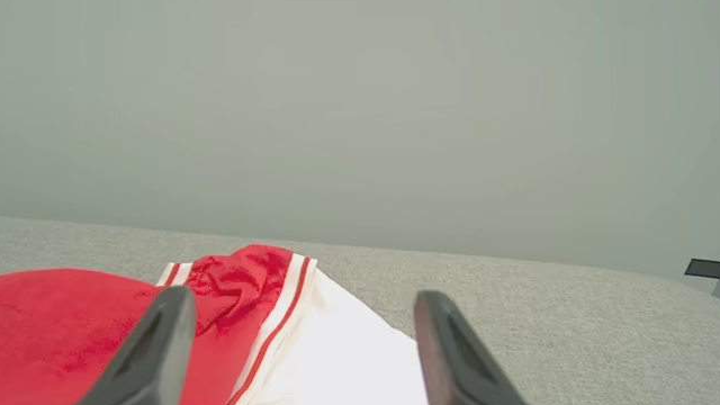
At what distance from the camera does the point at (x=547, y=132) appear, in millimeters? approx. 563 mm
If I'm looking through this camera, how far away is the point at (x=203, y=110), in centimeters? approx. 58.4 cm
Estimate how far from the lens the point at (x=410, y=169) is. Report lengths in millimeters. approx. 591 mm
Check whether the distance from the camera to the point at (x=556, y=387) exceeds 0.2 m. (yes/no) yes
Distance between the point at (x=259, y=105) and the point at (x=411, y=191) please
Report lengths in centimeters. approx. 18.4 cm
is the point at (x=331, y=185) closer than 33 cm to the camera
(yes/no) no
